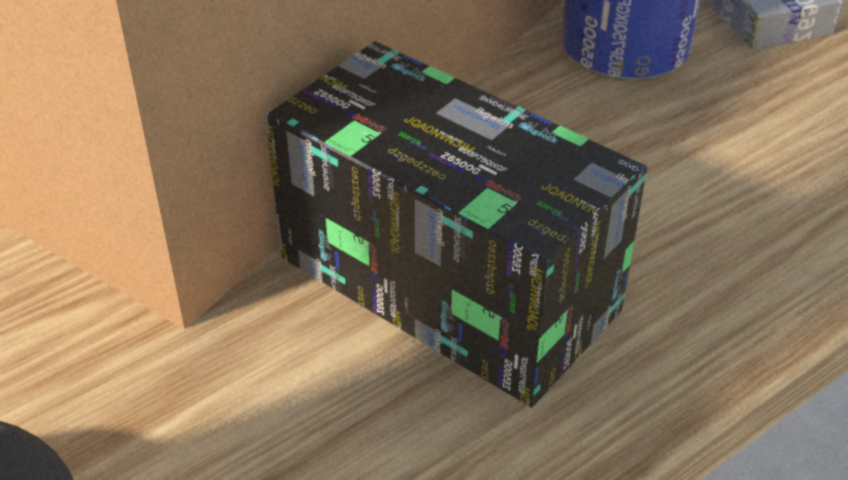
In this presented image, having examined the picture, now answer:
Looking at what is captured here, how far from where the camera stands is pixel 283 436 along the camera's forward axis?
412 mm

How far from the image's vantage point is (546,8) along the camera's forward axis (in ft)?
2.01

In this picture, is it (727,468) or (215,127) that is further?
(727,468)

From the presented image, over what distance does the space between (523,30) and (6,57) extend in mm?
281

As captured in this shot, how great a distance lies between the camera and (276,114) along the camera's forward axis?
42.6cm

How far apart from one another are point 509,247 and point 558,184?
3.5cm

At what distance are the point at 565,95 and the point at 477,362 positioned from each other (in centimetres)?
18.6

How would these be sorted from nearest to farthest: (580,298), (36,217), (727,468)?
(580,298) → (36,217) → (727,468)

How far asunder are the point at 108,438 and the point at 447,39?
0.788 ft

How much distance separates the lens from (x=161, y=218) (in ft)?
1.34

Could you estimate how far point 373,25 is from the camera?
0.48 metres

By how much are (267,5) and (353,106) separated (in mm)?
49

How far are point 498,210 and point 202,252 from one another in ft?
0.40

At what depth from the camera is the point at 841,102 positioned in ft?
1.84

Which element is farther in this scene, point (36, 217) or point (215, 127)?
point (36, 217)

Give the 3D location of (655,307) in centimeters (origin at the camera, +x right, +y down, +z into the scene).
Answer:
(9.3, 2.7, 45.9)

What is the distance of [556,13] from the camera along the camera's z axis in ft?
2.02

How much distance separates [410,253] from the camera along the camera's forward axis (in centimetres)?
41.6

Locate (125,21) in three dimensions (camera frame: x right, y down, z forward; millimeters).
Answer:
(-92, -68, 355)

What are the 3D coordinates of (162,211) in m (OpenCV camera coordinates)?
(-0.093, -0.010, 0.408)

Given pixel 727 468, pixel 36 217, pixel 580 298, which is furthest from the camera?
pixel 727 468

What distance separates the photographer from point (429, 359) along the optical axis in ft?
1.44
